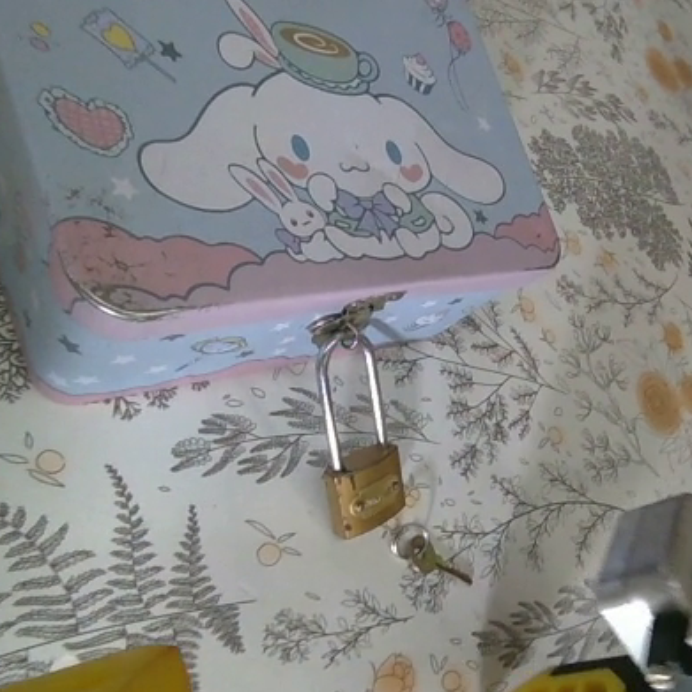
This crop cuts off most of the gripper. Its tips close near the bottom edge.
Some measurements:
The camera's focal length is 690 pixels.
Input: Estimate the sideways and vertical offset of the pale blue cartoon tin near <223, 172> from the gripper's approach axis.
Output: Move 5.9 centimeters to the left and 5.2 centimeters up.
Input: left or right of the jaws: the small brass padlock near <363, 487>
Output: It's left for the small brass padlock near <363, 487>.
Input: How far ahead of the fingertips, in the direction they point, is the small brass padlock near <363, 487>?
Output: Looks like 13.8 centimeters.
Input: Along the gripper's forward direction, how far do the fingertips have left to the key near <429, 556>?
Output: 15.3 centimeters forward.
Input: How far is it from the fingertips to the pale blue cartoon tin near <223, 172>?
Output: It measures 14.4 centimeters.
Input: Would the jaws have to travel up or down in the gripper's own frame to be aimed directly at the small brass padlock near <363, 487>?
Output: To aim directly at the small brass padlock near <363, 487>, the end effector must shift, in its own frame, down.
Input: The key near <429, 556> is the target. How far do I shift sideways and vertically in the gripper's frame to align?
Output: To line the gripper up with the key near <429, 556> in its own frame, it should move 0.7 centimeters to the left and 9.6 centimeters down.
